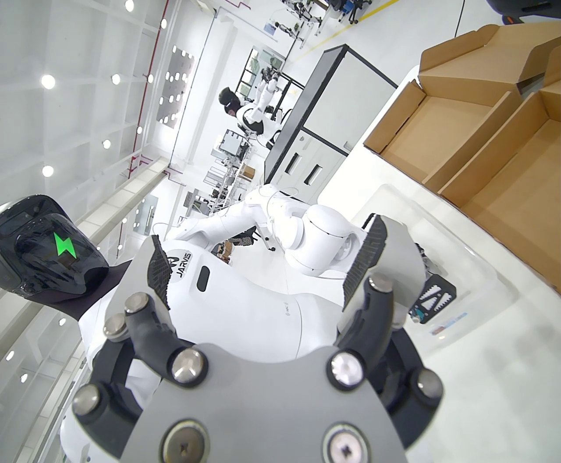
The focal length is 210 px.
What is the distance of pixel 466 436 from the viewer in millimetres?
250

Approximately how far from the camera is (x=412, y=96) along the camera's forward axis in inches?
22.81

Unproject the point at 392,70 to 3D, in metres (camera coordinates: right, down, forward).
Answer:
(1.283, -1.581, 2.038)

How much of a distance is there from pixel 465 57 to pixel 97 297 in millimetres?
1049

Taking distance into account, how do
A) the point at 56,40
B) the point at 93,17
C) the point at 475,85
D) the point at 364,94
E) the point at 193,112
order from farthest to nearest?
the point at 193,112
the point at 93,17
the point at 56,40
the point at 364,94
the point at 475,85

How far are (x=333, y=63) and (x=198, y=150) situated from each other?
200.35 inches

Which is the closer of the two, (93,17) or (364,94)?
(364,94)

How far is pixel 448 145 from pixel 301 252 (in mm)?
448

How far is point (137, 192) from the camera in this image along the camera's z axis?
471.1cm

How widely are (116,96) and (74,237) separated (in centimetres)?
477.2

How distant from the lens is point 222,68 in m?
4.47

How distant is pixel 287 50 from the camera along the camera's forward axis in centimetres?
424.4

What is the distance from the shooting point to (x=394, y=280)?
0.08 meters

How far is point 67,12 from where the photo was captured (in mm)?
2333

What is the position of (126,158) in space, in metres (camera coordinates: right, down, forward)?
(-3.094, -1.453, 4.565)

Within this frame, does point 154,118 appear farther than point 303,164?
Yes

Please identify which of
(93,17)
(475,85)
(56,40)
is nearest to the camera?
(475,85)

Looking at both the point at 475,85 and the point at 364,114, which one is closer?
the point at 475,85

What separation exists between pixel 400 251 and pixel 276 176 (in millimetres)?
1032

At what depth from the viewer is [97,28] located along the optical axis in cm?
283.7

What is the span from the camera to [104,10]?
2741 mm

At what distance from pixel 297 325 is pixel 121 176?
5688 mm

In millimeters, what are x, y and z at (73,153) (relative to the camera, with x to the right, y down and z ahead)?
(-3223, -1191, 3402)
